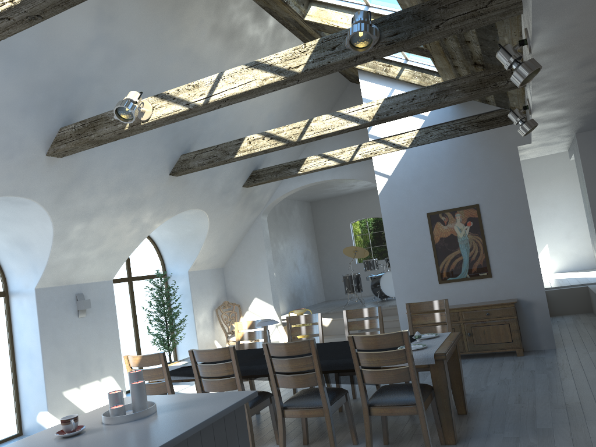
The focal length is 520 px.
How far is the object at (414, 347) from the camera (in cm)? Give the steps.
Edges: (398, 346), (425, 347)
True size ≈ 23.2 cm
Size in the image = √((425 − 398)² + (347 − 346)²) = 27 px
Distance = focal length × true size / size in the image = 520 × 23.2 / 27 = 446.8 cm
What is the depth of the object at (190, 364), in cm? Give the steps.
Edges: (182, 364), (201, 364)
True size ≈ 19.7 cm
Size in the image = 201 − 182 = 19 px
Distance = focal length × true size / size in the image = 520 × 19.7 / 19 = 539.2 cm
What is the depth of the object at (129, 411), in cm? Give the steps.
Edges: (102, 419), (156, 405)
True size ≈ 31.9 cm
Size in the image = √((156 − 102)² + (419 − 405)²) = 56 px
Distance = focal length × true size / size in the image = 520 × 31.9 / 56 = 296.2 cm
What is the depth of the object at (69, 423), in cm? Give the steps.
Edges: (69, 415), (69, 433)
True size ≈ 9.5 cm
Size in the image = 433 − 415 = 18 px
Distance = focal length × true size / size in the image = 520 × 9.5 / 18 = 274.4 cm
